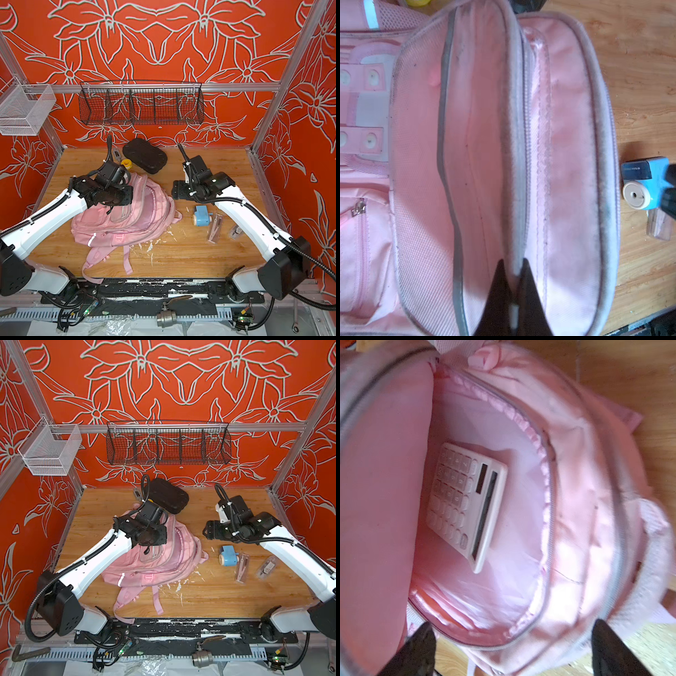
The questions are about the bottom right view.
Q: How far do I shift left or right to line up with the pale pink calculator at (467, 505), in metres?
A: 0.046 to the left
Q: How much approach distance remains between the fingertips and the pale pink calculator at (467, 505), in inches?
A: 5.9
